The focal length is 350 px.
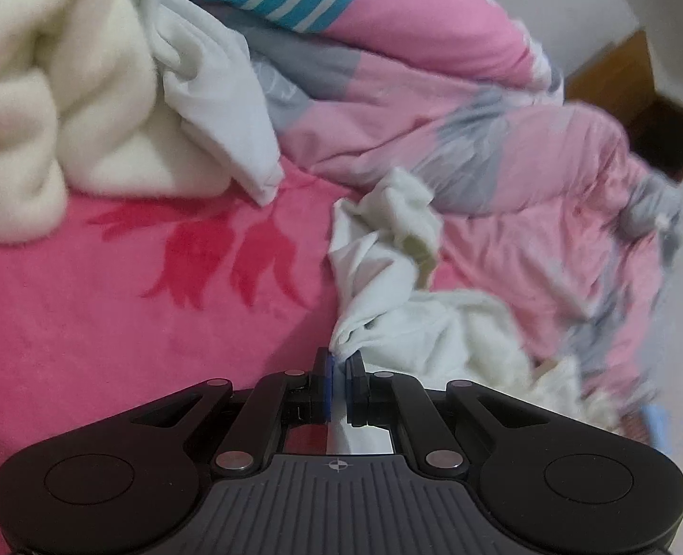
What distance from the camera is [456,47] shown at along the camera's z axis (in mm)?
322

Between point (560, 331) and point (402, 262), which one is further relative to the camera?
point (560, 331)

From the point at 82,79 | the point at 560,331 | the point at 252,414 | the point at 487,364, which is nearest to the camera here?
the point at 252,414

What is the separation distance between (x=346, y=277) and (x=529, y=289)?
1.016ft

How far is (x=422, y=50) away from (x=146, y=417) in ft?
1.27

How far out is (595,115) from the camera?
0.42 meters

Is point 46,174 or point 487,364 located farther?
point 487,364

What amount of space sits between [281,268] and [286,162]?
0.11 meters

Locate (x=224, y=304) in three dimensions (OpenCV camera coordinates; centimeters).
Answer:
(-6.1, 1.4, 17.7)

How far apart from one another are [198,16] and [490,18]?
0.36m

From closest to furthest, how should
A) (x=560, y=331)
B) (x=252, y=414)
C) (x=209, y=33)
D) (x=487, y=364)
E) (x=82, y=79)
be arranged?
(x=252, y=414)
(x=82, y=79)
(x=209, y=33)
(x=487, y=364)
(x=560, y=331)

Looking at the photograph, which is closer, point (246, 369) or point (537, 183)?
point (246, 369)

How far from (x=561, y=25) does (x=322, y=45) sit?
7.157ft

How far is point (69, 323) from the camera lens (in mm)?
113

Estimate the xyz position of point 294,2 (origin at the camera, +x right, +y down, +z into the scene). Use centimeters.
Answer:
(-3.9, -22.8, 22.6)

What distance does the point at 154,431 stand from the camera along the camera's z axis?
66 millimetres

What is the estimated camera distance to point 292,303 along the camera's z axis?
211mm

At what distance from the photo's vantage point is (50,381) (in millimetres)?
95

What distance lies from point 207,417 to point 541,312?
0.45 m

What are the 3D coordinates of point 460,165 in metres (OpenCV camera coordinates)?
(0.130, -0.121, 0.357)

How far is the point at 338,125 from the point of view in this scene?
300mm

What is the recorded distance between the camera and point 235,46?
20.1cm

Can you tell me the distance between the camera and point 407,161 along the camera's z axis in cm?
33.0
